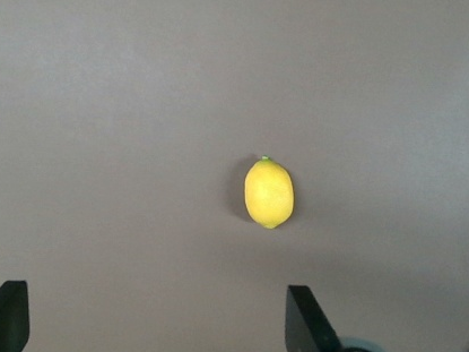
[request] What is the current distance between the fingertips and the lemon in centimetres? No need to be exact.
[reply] Approx. 40 centimetres.
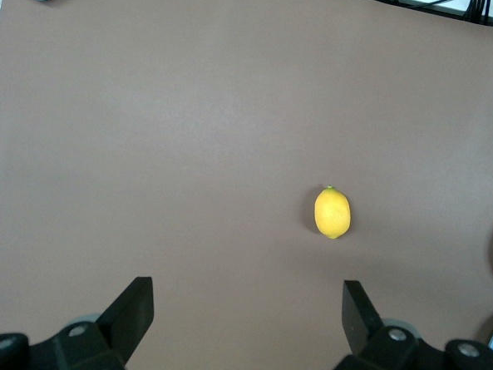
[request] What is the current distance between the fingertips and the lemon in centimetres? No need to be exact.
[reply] Approx. 41 centimetres.
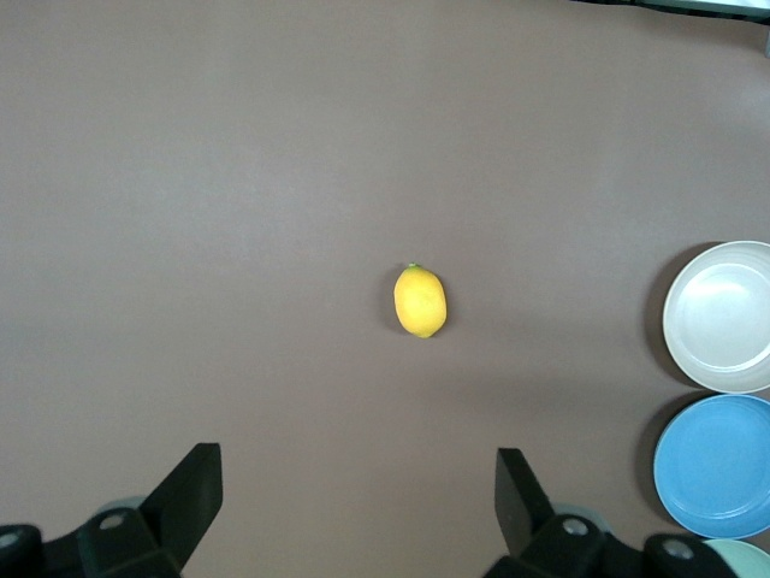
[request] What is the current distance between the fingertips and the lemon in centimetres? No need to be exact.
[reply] Approx. 40 centimetres.
